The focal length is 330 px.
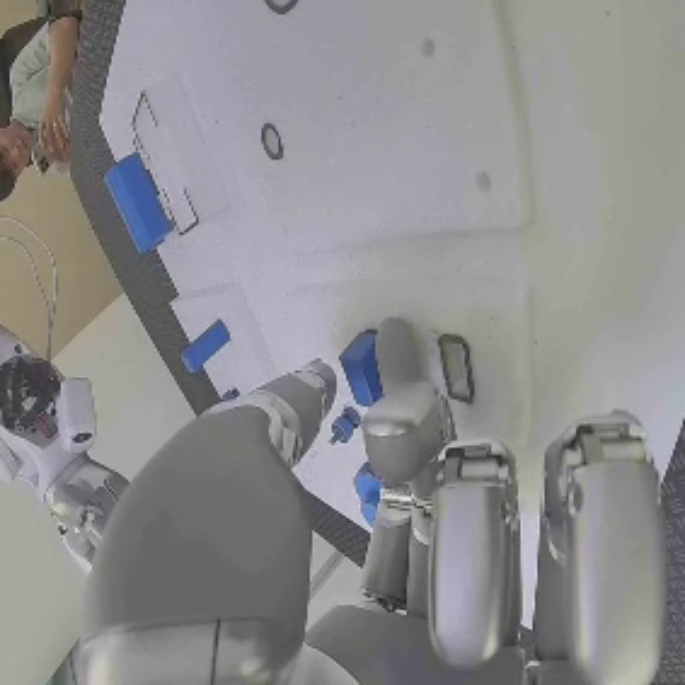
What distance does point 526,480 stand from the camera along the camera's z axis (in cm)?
11.5

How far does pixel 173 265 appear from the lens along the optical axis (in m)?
0.284

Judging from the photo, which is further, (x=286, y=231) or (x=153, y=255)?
(x=153, y=255)

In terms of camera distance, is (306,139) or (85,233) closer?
(306,139)

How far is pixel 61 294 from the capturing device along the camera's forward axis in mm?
1028

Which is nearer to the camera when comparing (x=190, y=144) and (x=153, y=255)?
(x=190, y=144)

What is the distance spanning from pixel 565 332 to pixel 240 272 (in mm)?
173

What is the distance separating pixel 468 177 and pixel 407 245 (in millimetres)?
33

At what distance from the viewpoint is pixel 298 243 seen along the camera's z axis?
13.7cm

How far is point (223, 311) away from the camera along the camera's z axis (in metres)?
0.225

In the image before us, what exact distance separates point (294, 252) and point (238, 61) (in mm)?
70

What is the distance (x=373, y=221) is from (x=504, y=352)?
0.053m

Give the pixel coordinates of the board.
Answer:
(492, 54)

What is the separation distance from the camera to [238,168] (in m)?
0.146

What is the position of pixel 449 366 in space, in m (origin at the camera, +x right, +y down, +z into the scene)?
(0.038, 0.006, 0.115)

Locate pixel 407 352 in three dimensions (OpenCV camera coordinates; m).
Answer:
(0.024, 0.003, 0.121)

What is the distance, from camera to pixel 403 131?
84mm

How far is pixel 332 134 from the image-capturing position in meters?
0.100
